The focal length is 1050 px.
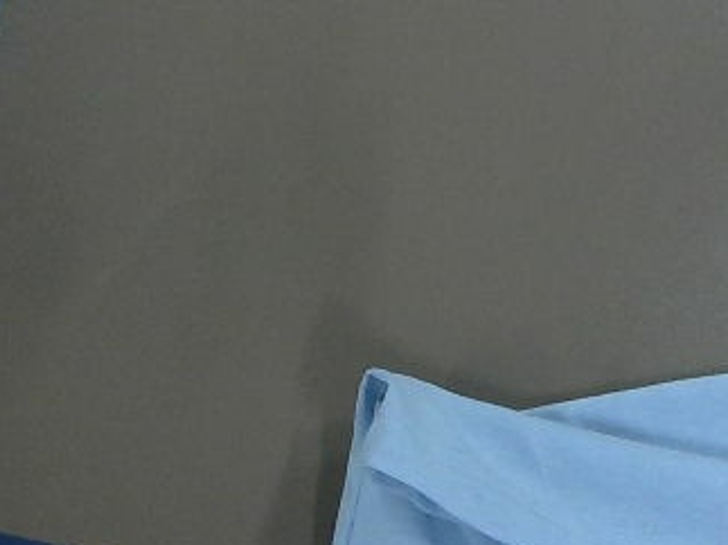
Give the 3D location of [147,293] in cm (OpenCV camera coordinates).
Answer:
(-6.5, 0.6, 32.5)

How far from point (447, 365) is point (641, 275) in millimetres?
70

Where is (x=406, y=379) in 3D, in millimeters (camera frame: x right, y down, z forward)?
(13, 32, 314)

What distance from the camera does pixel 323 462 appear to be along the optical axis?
1.032 feet

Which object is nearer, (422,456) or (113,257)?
(422,456)

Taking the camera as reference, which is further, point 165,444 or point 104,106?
point 104,106

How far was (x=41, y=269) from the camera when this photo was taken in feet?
1.069

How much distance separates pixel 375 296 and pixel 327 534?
0.072 m

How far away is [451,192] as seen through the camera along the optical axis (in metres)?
0.338

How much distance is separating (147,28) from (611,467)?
20.4 cm

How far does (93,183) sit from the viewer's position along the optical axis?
33.4 cm

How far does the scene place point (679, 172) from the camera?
0.342 m

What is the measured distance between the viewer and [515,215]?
1.103 ft

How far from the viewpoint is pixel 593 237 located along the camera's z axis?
0.335 m

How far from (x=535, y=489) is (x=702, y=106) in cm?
14.3

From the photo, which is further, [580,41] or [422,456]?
[580,41]

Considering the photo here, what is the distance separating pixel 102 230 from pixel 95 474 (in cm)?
7.3

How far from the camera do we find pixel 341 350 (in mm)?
323

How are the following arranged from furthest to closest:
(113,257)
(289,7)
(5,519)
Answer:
1. (289,7)
2. (113,257)
3. (5,519)

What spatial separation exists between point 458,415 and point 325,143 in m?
0.098

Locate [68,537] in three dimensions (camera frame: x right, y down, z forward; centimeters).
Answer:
(-8.1, 7.3, 30.6)

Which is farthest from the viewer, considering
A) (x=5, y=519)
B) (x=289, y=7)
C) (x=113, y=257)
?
(x=289, y=7)

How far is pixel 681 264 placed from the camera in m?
0.334
